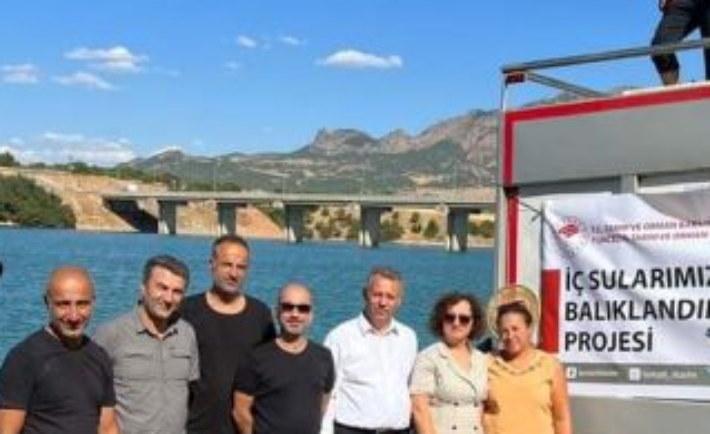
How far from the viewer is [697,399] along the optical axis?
6.04 m

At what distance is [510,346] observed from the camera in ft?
21.3

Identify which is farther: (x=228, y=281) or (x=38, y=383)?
(x=228, y=281)

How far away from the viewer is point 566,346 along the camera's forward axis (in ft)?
22.0

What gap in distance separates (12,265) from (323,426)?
47155 millimetres

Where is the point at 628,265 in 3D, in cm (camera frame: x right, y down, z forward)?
(153, 28, 637)

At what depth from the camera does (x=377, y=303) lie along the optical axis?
6.40 metres

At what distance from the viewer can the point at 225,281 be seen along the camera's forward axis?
6095mm

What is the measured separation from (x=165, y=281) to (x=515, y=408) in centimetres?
219

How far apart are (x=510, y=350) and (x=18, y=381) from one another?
2.91 m

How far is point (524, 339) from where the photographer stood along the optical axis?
6457 millimetres

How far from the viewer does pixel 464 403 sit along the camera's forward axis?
640 cm

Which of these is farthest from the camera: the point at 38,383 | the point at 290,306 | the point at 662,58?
the point at 662,58

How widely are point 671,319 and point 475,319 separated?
1.09m

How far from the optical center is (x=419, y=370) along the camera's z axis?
6.45 meters

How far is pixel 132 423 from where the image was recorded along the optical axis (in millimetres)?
5492

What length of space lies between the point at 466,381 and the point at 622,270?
108 centimetres

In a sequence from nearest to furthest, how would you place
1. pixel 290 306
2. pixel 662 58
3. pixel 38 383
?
pixel 38 383
pixel 290 306
pixel 662 58

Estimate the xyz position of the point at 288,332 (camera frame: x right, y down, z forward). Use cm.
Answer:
(-36, 63, 613)

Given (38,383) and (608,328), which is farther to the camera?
(608,328)

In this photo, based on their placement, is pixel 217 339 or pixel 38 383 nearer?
pixel 38 383

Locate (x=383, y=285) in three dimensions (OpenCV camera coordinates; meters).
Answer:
(0.16, 0.39, 6.42)

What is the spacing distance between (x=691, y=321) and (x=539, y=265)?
105 cm
